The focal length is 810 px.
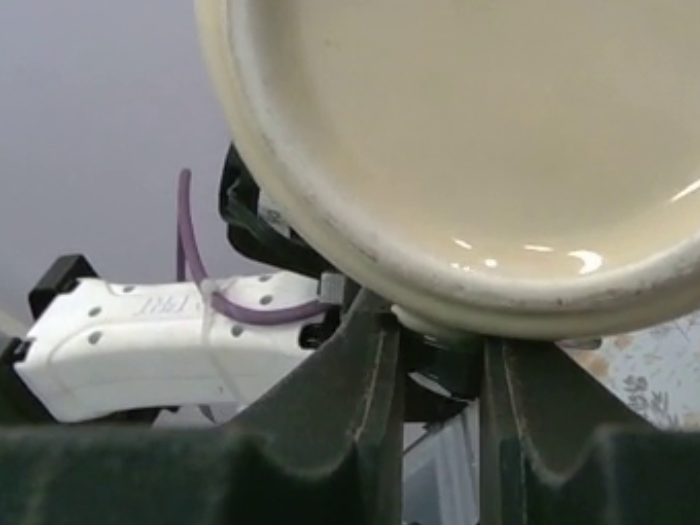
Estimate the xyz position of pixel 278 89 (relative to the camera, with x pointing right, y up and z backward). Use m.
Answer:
(-0.008, 0.021, -0.096)

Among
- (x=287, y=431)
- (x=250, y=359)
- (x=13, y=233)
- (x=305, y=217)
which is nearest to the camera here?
(x=287, y=431)

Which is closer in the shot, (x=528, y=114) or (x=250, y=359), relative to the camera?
(x=528, y=114)

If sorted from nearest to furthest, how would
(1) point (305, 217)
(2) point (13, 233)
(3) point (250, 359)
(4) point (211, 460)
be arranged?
(4) point (211, 460)
(1) point (305, 217)
(3) point (250, 359)
(2) point (13, 233)

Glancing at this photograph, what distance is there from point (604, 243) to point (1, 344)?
0.434 meters

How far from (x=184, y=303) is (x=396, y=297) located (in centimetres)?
33.8

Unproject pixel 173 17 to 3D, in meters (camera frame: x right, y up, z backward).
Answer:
(-0.151, 0.212, -0.704)

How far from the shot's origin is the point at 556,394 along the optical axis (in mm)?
86

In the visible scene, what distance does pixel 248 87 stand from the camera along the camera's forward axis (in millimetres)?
95

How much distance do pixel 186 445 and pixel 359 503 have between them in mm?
13

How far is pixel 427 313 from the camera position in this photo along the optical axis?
4.01 inches

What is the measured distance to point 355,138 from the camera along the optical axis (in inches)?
3.82

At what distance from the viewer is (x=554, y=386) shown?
8.9 centimetres

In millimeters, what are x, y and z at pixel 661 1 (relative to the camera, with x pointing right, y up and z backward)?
(34, 29, -83)

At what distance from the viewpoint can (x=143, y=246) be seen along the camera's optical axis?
0.805m

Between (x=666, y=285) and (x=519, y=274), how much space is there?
0.017 meters

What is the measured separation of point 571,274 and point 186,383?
35.9cm

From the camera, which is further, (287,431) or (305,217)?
(305,217)

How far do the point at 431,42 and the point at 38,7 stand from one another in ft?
2.285

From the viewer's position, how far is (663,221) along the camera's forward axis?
88mm

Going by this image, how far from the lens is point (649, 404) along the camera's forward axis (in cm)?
68.3

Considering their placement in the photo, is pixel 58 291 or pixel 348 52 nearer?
pixel 348 52

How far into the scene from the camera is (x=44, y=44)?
718 mm
